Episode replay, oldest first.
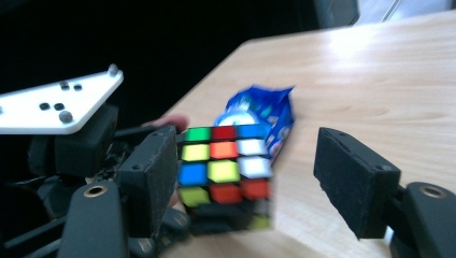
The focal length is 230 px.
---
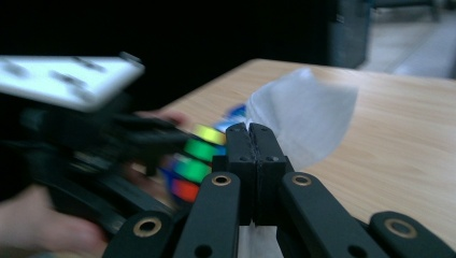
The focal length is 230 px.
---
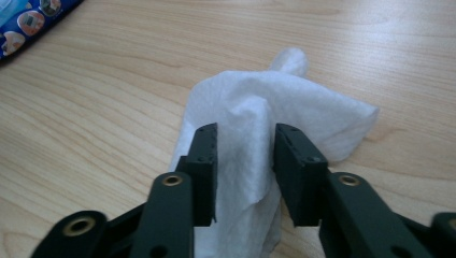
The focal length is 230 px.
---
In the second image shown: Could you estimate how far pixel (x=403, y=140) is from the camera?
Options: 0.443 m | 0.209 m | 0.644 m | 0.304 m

0.304 m

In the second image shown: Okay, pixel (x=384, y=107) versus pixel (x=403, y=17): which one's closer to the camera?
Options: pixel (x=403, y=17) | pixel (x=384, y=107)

pixel (x=384, y=107)

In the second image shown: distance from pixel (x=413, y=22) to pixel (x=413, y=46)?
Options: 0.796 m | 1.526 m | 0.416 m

0.796 m

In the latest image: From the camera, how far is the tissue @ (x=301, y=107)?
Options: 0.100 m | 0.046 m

0.100 m

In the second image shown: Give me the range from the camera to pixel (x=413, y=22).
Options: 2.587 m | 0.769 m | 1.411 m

2.587 m

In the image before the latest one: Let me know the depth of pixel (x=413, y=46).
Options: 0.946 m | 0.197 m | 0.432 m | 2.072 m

2.072 m

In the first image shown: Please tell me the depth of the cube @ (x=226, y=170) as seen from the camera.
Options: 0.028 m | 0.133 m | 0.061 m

0.133 m

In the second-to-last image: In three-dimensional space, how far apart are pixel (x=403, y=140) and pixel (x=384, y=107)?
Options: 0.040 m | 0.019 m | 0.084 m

0.084 m

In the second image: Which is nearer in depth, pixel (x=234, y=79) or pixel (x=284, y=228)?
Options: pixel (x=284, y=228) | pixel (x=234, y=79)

pixel (x=284, y=228)

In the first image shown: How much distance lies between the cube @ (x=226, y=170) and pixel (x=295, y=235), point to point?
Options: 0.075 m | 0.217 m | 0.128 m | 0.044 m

0.128 m

